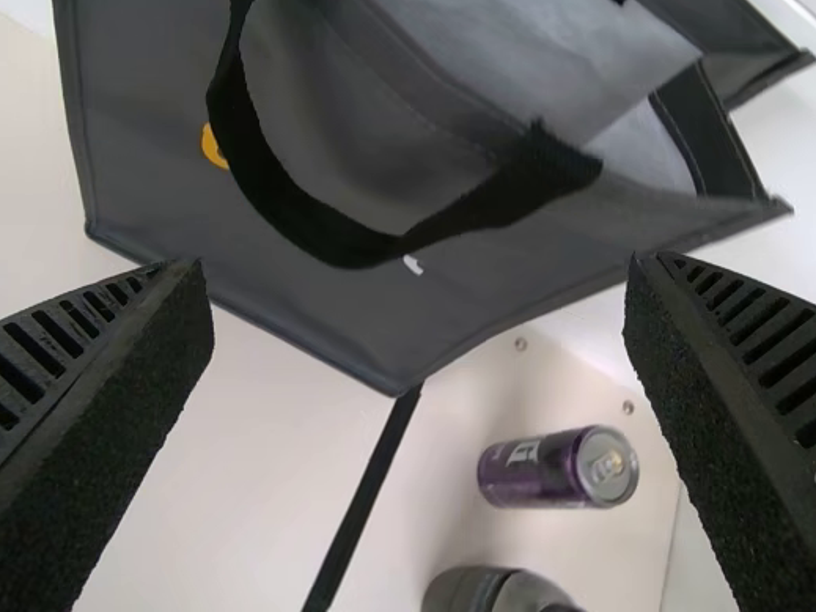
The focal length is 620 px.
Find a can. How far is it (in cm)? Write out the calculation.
Location: (577, 466)
Edges: (558, 433), (558, 505)
Size in pixels = 505 - 433 = 72 px
Physical size: about 5.2 cm
Depth = focal length * physical size / size in pixels = 620 * 5.2 / 72 = 44.8 cm
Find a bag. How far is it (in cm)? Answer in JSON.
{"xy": [431, 183], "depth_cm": 24.5}
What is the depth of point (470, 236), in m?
0.320
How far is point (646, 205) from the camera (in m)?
0.226
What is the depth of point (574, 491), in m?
0.432
